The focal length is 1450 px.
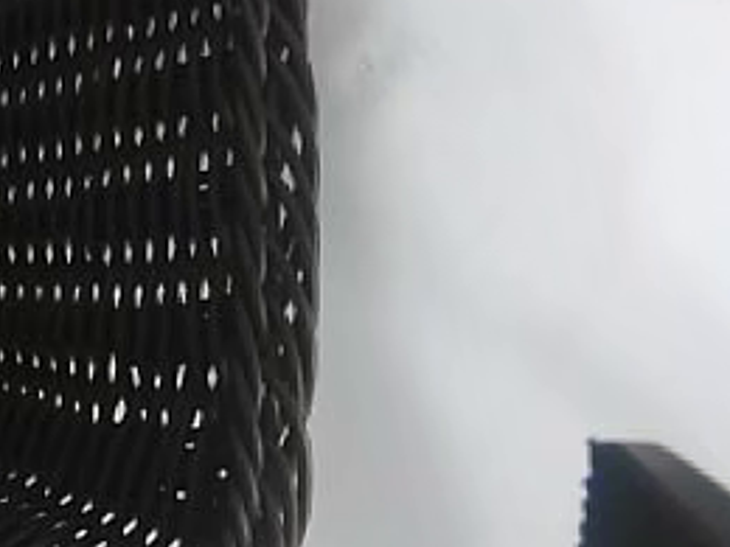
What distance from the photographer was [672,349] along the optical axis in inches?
17.28

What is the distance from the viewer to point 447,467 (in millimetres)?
390

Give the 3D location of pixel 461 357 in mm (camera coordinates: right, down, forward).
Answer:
(25, 22, 395)

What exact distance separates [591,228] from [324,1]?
105mm

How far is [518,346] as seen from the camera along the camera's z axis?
0.405 meters

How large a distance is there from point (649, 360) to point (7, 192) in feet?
0.671

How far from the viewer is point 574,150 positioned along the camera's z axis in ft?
1.386

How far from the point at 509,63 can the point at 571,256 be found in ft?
0.188

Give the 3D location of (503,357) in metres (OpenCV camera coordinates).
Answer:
(0.037, 0.023, 0.403)

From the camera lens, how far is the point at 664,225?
1.446 feet

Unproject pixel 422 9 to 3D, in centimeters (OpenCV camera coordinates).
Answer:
(1.5, -7.2, 39.6)

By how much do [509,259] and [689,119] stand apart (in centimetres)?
8.6

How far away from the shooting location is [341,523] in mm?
368

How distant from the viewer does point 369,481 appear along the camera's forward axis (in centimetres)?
37.4

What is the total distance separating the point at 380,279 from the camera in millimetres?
380

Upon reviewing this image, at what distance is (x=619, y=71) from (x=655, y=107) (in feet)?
0.057

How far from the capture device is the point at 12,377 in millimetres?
309
